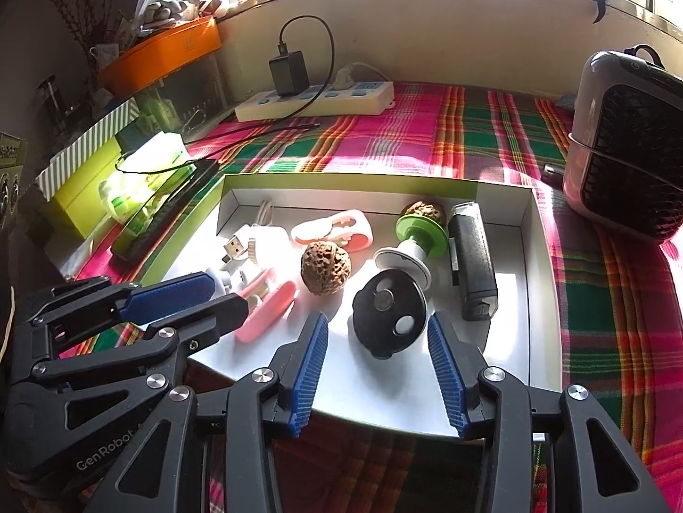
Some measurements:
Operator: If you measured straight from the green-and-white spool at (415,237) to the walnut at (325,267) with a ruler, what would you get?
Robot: 5.2 centimetres
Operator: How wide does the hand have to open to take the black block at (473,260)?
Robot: 2.1 centimetres
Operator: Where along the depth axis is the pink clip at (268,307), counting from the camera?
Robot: 15.4 centimetres
